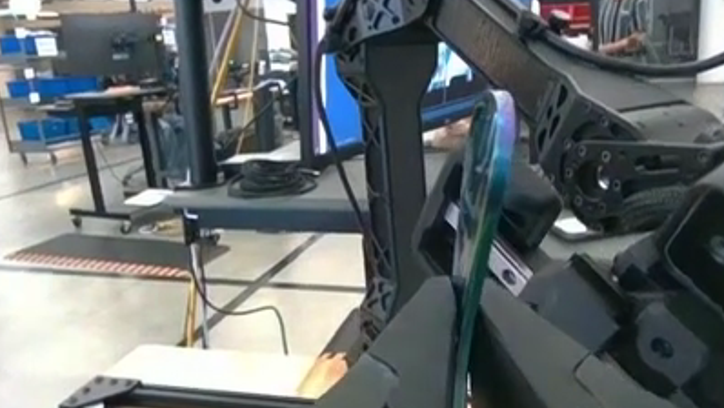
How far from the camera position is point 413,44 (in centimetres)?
43.0

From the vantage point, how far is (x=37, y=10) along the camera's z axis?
17.248 feet

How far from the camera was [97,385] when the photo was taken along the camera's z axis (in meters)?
0.701

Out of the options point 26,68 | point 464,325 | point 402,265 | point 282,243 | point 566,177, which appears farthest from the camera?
point 26,68

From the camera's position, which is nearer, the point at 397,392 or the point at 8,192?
the point at 397,392

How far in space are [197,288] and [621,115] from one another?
103.5cm

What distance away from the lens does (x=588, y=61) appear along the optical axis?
316 millimetres

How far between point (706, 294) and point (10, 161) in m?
6.689

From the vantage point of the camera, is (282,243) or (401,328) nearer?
(401,328)

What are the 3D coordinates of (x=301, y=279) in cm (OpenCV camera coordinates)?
(-31.7, 40.1, 317.6)

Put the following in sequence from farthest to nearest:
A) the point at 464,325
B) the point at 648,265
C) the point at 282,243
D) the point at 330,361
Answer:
the point at 282,243 → the point at 330,361 → the point at 648,265 → the point at 464,325

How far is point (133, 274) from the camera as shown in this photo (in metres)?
3.490

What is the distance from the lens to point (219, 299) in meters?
3.029

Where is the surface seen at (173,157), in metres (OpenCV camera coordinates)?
(-1.488, -0.371, 4.811)

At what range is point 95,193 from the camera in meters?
4.436

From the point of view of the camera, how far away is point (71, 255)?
385.6 centimetres

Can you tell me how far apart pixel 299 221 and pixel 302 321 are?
185.3 cm

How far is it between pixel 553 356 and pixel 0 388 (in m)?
2.834

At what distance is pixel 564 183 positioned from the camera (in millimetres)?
272

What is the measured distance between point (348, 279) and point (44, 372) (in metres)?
1.403

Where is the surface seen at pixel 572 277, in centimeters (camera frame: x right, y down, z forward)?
(6.8, 2.4, 18.6)

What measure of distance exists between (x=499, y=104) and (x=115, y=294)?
3.427 m

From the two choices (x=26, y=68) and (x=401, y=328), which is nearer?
(x=401, y=328)
